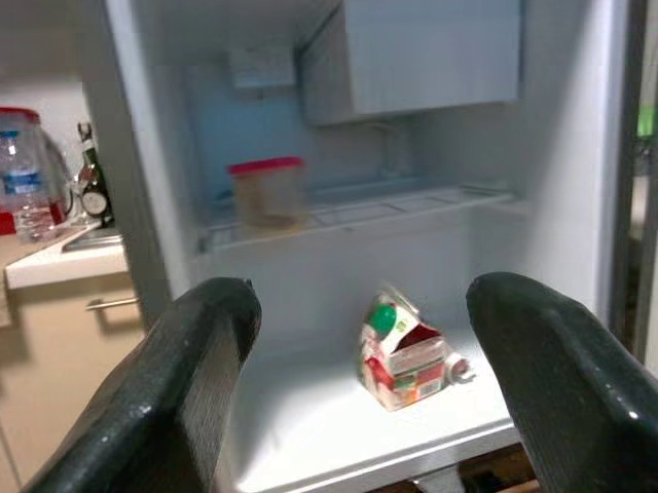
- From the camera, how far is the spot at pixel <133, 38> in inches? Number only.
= 10.0
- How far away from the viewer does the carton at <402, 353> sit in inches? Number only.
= 16.3
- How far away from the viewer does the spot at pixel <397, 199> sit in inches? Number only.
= 21.5
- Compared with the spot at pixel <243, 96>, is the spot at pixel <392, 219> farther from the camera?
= nope
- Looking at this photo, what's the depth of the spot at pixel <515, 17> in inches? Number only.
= 16.3
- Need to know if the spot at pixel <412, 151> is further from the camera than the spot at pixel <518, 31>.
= yep
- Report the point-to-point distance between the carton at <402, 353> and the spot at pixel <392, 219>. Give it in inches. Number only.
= 5.7
